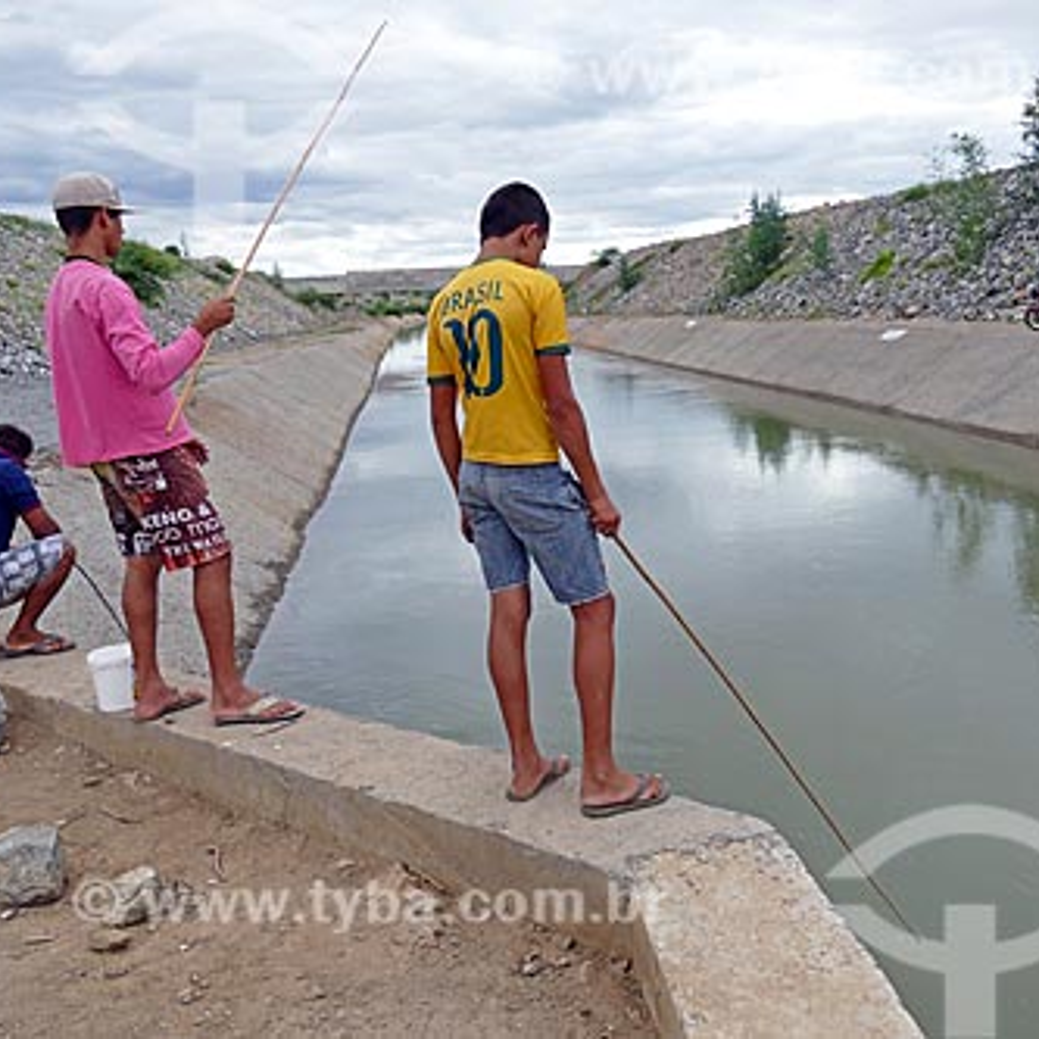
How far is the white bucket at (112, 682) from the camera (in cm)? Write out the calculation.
Edge pixels: (109, 644), (109, 713)
Actual span ≈ 22.6 cm
Span in pixels = 713 - 644 = 69 px
Focal length ≈ 1190 px
Depth = focal length × actual span / span in pixels = 1190 × 22.6 / 69 = 389.8 cm
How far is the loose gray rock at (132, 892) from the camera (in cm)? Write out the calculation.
Edge pixels: (133, 868), (133, 925)
Actual span ≈ 14.5 cm
Span in pixels = 925 - 868 = 57 px
Depth = focal length × actual span / span in pixels = 1190 × 14.5 / 57 = 302.7 cm
